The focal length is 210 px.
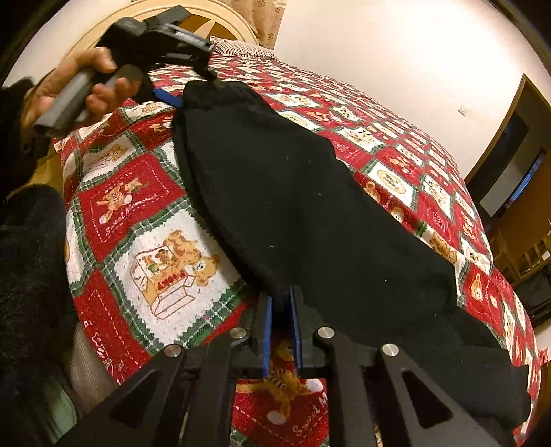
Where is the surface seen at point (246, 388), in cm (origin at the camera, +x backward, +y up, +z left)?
(-9.3, -8.2, 1.7)

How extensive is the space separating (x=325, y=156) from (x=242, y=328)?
174mm

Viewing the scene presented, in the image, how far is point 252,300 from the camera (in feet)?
0.420

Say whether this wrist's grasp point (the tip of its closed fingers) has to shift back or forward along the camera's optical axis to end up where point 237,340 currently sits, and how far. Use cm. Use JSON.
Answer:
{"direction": "back", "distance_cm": 5.8}

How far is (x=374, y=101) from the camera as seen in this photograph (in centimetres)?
109.9

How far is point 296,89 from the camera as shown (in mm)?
511

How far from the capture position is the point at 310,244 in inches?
5.48

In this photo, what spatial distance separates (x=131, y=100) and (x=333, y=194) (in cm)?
41.2

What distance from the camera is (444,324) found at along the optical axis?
11.8 centimetres

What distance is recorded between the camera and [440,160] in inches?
22.10

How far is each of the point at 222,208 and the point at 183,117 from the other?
17.4 centimetres

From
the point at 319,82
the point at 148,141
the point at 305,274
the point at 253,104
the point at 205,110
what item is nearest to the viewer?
the point at 305,274

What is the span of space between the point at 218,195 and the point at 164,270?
0.221 ft

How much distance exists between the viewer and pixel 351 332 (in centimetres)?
11.7

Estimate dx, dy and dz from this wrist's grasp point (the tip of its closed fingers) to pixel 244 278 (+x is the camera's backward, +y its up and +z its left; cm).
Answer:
(-0.4, 1.0, 2.3)

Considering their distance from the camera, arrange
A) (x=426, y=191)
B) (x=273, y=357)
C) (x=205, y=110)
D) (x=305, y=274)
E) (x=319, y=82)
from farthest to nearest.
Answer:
(x=319, y=82)
(x=426, y=191)
(x=205, y=110)
(x=305, y=274)
(x=273, y=357)

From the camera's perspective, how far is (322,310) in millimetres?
121

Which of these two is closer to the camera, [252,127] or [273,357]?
[273,357]

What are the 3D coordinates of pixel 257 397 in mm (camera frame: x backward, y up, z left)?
(-91, -87, 11)

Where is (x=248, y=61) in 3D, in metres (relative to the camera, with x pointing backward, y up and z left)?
(-0.891, 1.000, 0.167)

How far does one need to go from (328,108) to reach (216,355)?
0.572 meters

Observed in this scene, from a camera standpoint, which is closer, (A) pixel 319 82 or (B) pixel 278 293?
(B) pixel 278 293

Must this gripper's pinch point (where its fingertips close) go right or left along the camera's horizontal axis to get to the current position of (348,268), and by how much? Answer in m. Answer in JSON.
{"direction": "right", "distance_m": 0.047}

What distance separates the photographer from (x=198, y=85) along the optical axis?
24.7 cm

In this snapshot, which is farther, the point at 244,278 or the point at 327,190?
the point at 327,190

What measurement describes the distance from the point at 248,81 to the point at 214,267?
24.90 inches

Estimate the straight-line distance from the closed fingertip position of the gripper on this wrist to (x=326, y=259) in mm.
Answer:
38
